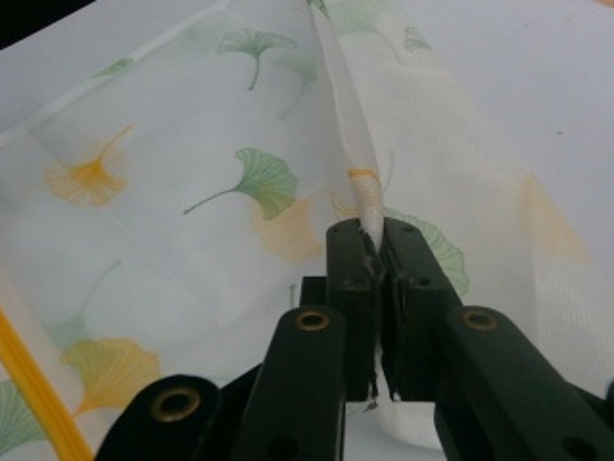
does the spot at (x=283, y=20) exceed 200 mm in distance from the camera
Yes.
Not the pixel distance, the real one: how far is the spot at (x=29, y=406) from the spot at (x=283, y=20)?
280 mm.
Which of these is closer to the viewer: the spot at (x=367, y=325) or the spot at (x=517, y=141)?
The spot at (x=367, y=325).
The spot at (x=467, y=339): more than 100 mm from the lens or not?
No.
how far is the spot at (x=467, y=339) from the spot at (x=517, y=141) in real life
197 mm.
